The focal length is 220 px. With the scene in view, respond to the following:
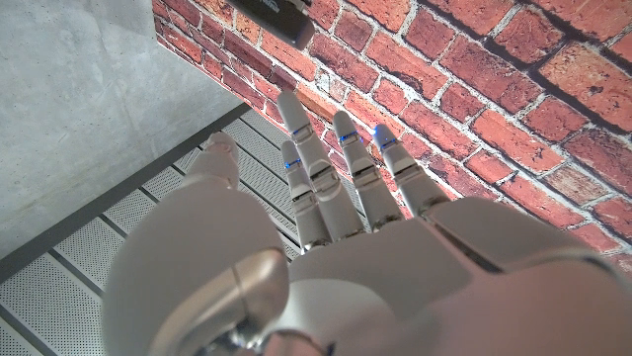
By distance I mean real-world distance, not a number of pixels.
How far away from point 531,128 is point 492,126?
0.065m

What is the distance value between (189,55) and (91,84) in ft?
1.170

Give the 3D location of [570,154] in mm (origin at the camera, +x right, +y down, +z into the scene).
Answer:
(526, -53, 448)

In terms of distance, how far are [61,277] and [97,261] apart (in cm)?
11.7

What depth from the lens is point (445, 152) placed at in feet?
1.850

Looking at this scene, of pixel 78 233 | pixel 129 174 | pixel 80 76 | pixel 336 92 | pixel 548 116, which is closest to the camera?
pixel 548 116

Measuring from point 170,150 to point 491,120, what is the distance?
59.98 inches

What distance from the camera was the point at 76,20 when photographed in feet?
2.202

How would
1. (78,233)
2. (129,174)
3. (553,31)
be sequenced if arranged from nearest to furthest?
(553,31) < (78,233) < (129,174)

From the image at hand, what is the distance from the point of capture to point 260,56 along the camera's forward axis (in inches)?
26.59

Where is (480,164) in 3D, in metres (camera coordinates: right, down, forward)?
(0.414, -0.042, 0.539)

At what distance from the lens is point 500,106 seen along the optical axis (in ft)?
1.501

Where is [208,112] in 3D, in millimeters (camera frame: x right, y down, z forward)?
(-679, -434, 1463)

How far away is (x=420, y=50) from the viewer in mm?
469

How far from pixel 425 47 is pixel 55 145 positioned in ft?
4.071

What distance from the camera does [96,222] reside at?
1061mm

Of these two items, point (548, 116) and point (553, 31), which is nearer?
point (553, 31)

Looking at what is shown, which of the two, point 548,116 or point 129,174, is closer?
point 548,116

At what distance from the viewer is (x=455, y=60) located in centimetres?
45.0

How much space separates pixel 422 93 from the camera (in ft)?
1.683

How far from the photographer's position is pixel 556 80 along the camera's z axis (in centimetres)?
39.9

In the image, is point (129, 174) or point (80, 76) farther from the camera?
point (129, 174)

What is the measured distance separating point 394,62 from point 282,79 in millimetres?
332
